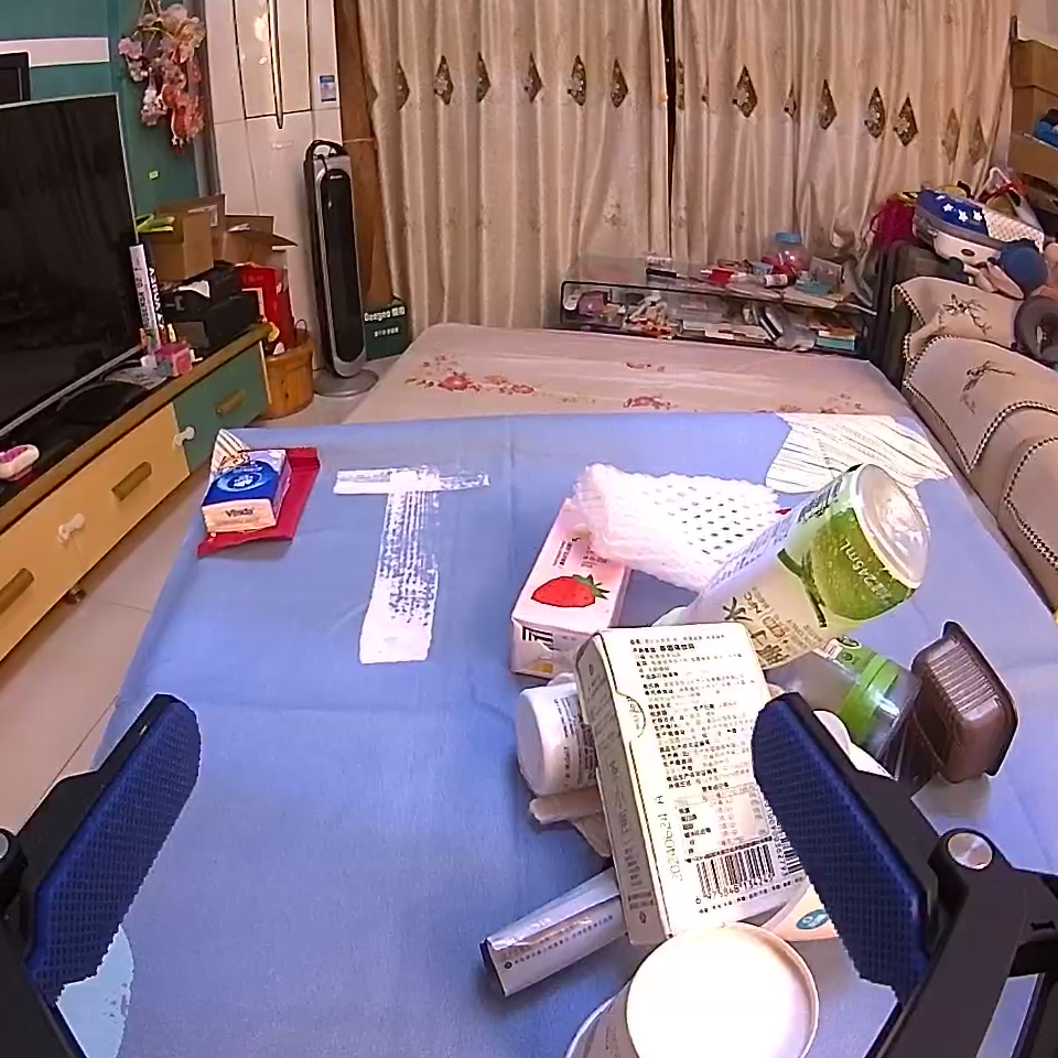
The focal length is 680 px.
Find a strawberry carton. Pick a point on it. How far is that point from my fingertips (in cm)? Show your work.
Where the fingertips would meet: at (464, 696), depth: about 13.1 cm
Strawberry carton: at (572, 591), depth: about 35.0 cm
Forward = object depth - fingertip depth = 35.0 - 13.1 = 21.9 cm
Right of the fingertips: about 5.6 cm
Down from the fingertips: about 0.3 cm
Straight-line distance = sqrt(forward^2 + right^2 + down^2) = sqrt(21.9^2 + 5.6^2 + 0.3^2) = 22.6 cm
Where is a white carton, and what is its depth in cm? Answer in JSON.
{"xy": [670, 700], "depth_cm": 23.6}
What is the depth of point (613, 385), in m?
2.078
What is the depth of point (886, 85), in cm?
196.8
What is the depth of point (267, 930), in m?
0.232
